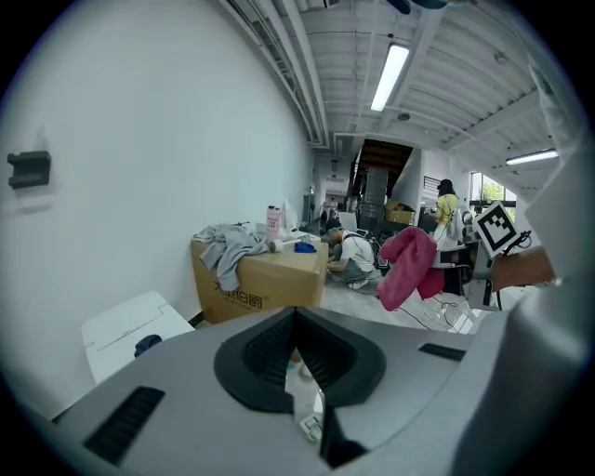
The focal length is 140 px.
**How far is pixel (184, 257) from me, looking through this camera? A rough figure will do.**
0.7m

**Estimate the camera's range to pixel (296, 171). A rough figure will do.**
2.6m

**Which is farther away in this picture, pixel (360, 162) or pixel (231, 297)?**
pixel (360, 162)

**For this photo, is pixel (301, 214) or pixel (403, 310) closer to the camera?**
pixel (403, 310)

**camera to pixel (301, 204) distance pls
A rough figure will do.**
3.4m

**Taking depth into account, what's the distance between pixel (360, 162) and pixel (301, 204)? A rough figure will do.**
2.2m

